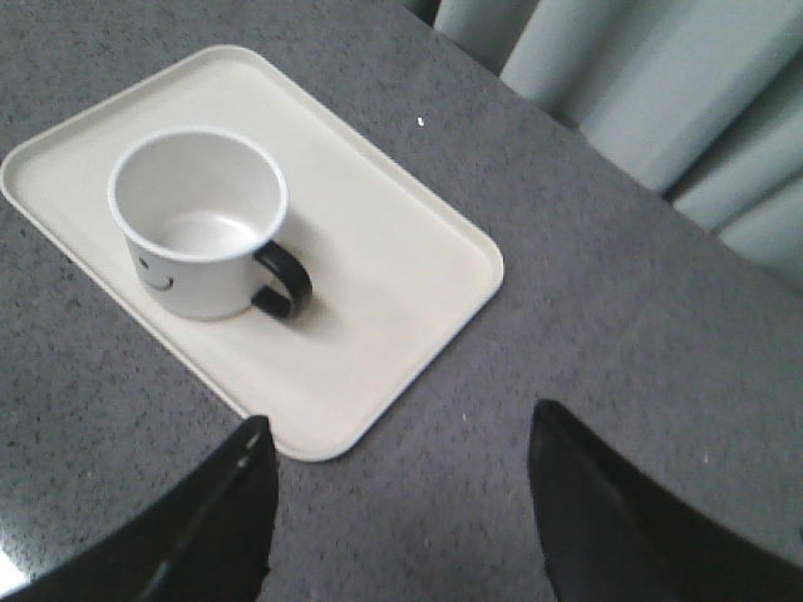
- Turning the photo upside down by spinning it 180 degrees, on which side would the white mug appear, left or right?
- Right.
- Starting from the centre of the picture, which direction leads toward the white mug, left or right?
- Left.
